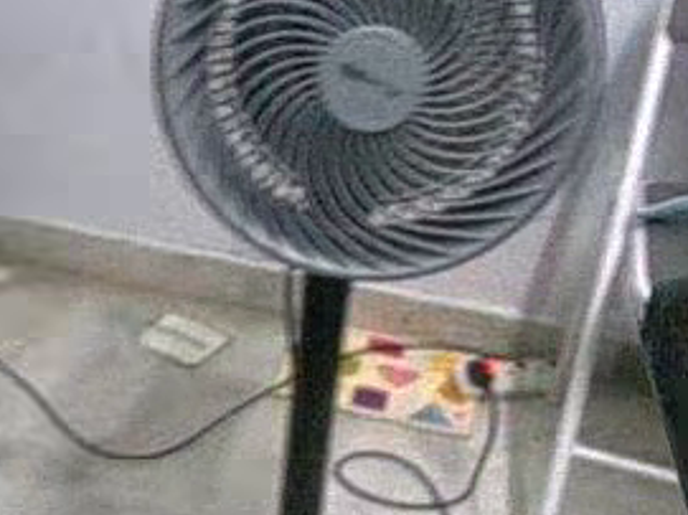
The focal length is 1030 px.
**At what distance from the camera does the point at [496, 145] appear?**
The point at [496, 145] sits about 61.1 centimeters away.

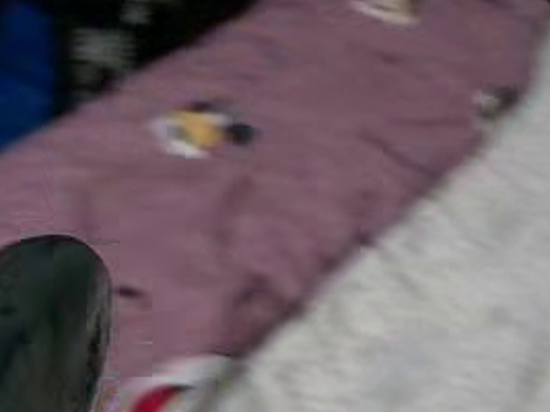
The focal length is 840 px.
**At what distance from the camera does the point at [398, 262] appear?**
The point at [398, 262] sits about 74.6 centimeters away.

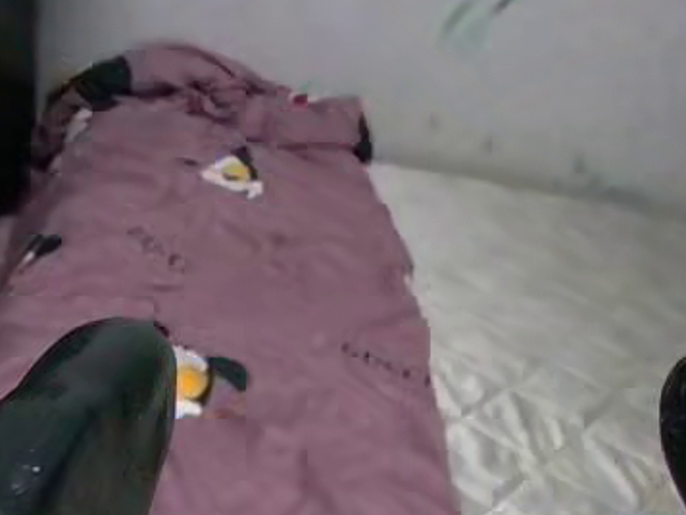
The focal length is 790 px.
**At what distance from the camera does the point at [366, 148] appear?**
The point at [366, 148] sits about 133.6 centimeters away.

